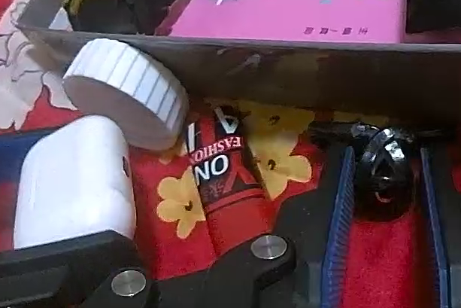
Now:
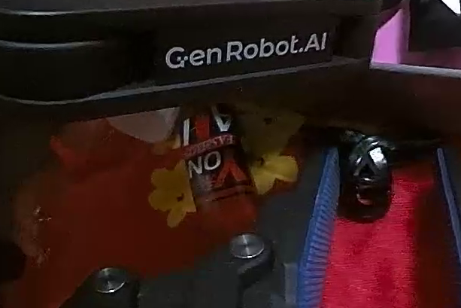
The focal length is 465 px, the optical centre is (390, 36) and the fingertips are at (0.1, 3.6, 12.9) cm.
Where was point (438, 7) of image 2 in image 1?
out of view
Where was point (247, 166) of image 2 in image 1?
[256, 169]
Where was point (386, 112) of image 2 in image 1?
[397, 100]
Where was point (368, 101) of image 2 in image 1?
[379, 88]
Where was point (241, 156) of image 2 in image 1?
[249, 159]
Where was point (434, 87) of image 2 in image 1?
[449, 66]
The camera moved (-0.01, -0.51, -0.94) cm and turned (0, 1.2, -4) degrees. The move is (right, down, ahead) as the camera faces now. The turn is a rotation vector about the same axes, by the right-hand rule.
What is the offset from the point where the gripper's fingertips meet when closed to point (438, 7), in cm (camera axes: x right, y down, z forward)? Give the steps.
Match in image 1: out of view, so can't triangulate
Depth ≈ 14.3 cm
Right of the camera = (x - centre x) * depth / focal length = (438 - 390) * 14.3 / 465 = 1.5 cm
Down from the camera = (y - centre y) * depth / focal length = (7 - 36) * 14.3 / 465 = -0.9 cm
From the fingertips = (right, down, depth) - fingertips = (1.5, -0.9, 14.3) - (0.1, 3.6, 12.9) = (1.4, -4.5, 1.4) cm
Between the fingers? no
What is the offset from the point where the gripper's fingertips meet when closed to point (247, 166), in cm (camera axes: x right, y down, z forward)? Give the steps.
Match in image 1: (256, 169)
Lens distortion: too large to triangulate
Depth ≈ 15.2 cm
Right of the camera ≈ -5.0 cm
Down from the camera ≈ 4.5 cm
From the fingertips = (right, down, depth) - fingertips = (-5.0, 4.5, 15.2) - (0.1, 3.6, 12.9) = (-5.1, 0.9, 2.3) cm
Between the fingers? no
